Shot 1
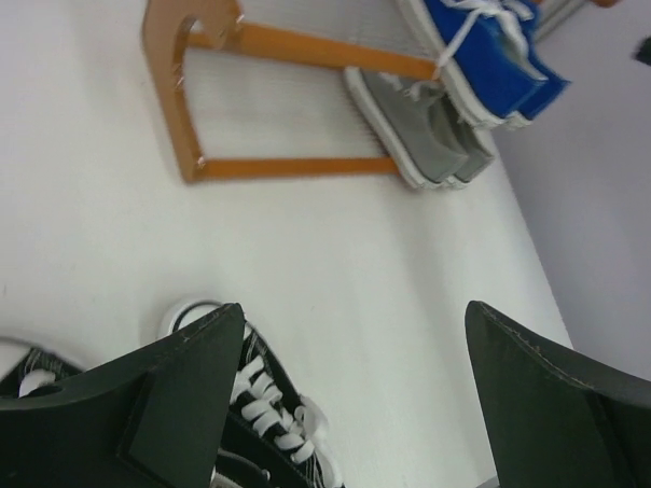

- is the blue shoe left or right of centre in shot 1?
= right
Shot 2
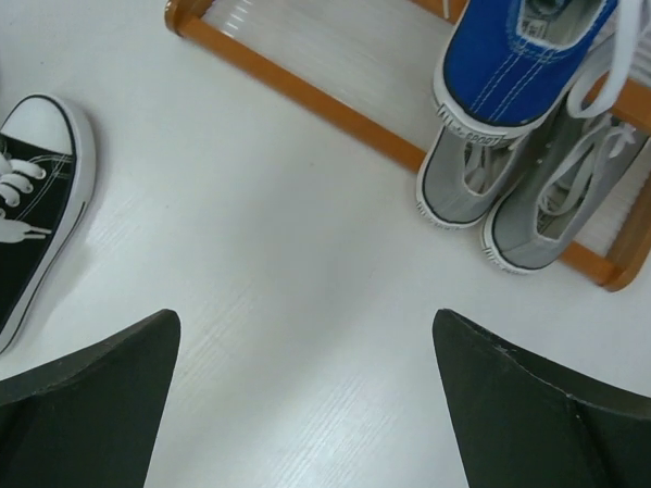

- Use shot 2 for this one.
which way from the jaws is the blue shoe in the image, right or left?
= right
